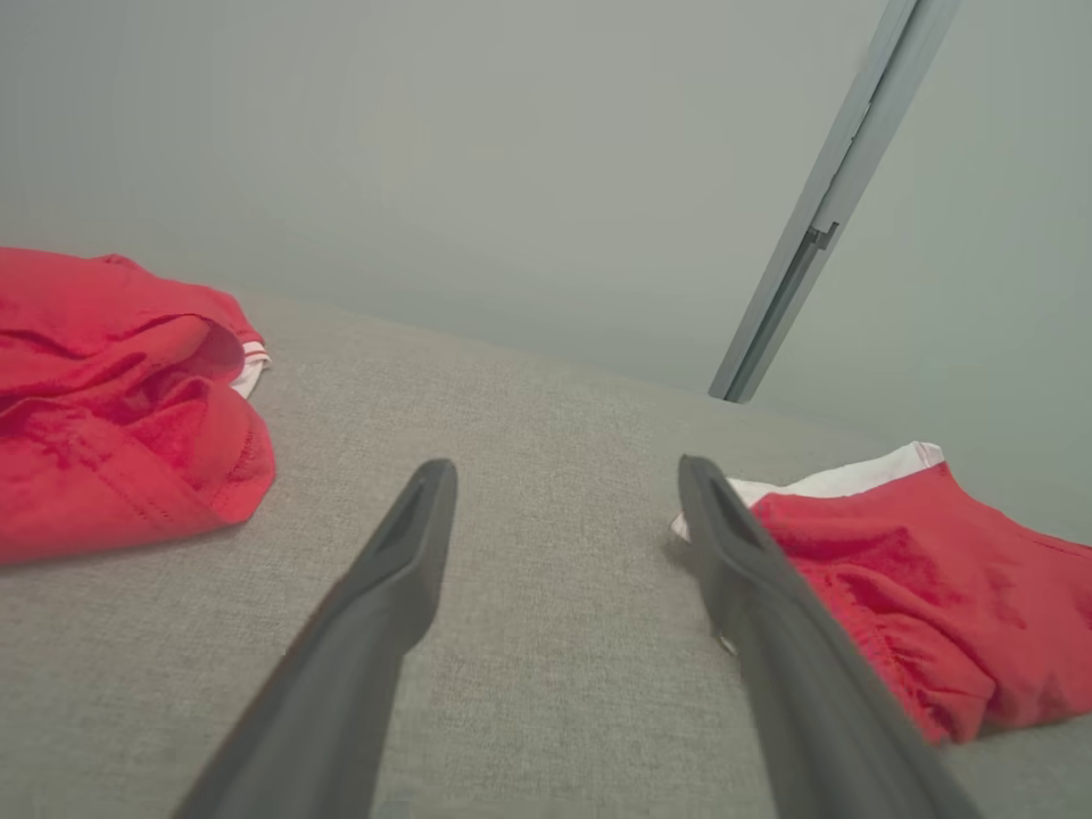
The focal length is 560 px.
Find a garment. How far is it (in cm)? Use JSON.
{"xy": [973, 606], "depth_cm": 22.4}
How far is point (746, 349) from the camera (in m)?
0.765
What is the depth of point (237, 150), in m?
0.566
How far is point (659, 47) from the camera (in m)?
0.557
